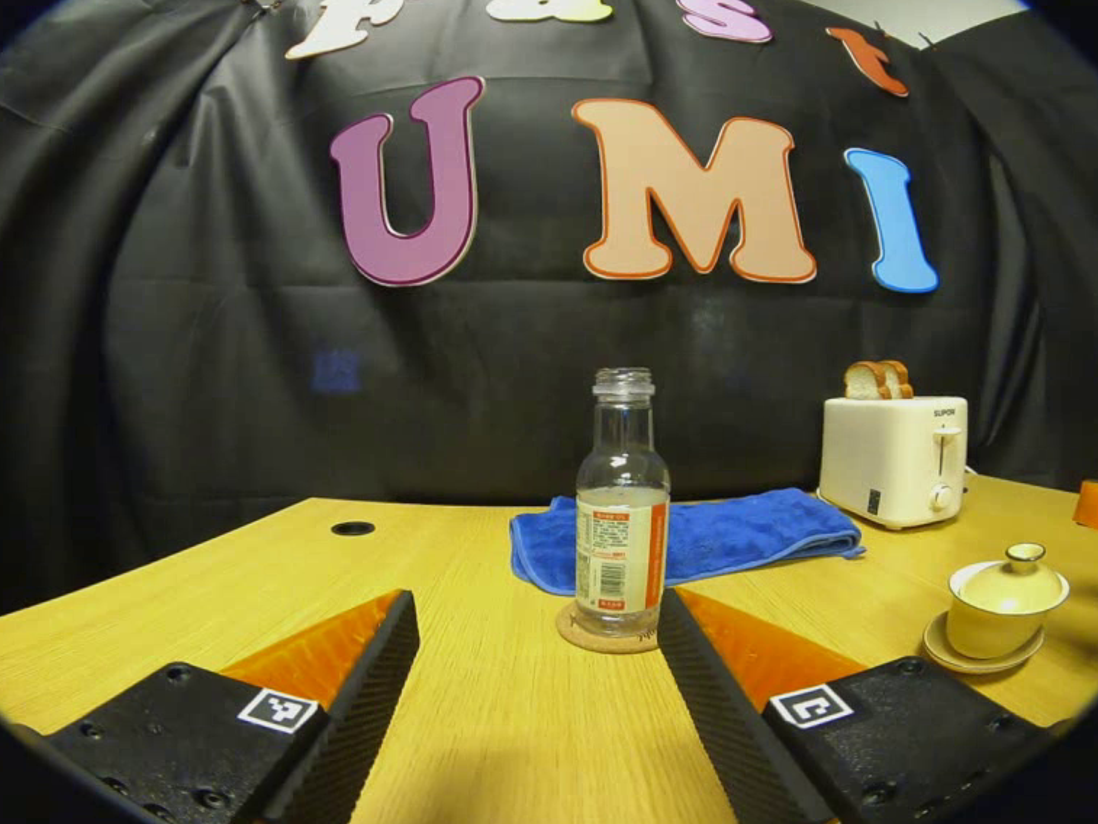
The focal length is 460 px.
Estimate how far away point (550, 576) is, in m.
0.363
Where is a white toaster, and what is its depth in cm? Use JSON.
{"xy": [894, 441], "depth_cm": 38.5}
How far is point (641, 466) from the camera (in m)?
0.258
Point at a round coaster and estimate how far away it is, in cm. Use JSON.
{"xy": [611, 644], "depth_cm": 25.6}
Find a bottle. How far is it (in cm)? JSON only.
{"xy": [624, 480], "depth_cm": 25.6}
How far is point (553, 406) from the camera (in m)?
0.580
